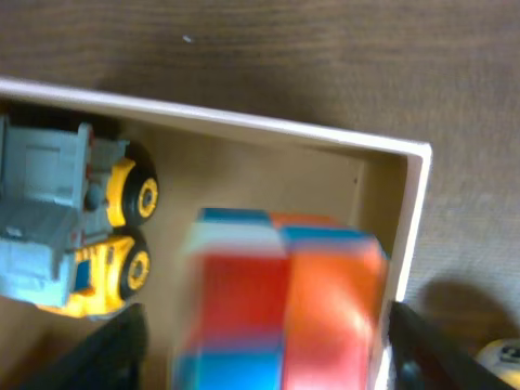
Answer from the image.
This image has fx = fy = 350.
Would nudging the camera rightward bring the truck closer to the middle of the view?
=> no
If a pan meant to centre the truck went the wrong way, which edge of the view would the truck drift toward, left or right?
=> left
